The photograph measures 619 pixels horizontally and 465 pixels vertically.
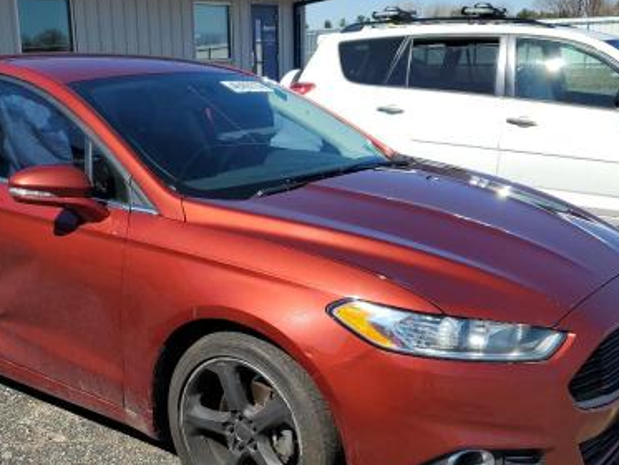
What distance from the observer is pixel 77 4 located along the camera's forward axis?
13.8 metres

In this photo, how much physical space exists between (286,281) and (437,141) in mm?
4528

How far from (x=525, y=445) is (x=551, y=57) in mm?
4702

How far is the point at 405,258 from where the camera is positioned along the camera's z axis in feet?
8.58

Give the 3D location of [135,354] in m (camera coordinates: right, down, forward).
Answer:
(-0.64, 0.45, 2.92)

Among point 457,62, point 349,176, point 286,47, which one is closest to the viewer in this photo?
point 349,176

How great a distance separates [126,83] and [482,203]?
158 centimetres

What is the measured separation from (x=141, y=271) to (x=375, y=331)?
926mm

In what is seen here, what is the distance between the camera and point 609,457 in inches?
108

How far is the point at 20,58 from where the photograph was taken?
376cm

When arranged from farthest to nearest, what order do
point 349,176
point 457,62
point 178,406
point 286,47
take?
1. point 286,47
2. point 457,62
3. point 349,176
4. point 178,406

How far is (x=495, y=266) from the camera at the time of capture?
105 inches

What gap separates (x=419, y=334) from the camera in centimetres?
241

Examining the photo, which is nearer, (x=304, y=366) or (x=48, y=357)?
(x=304, y=366)

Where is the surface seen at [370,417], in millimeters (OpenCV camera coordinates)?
(185, 558, 2423)

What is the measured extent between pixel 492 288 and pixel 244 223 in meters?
0.85

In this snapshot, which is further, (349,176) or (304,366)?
(349,176)

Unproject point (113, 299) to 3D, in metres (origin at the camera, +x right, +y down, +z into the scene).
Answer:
(-0.73, 0.25, 2.96)

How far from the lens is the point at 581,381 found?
253 cm

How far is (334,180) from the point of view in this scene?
336cm

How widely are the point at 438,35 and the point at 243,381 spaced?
16.2 feet

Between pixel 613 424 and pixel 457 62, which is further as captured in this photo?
pixel 457 62

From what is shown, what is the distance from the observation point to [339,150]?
3.86m
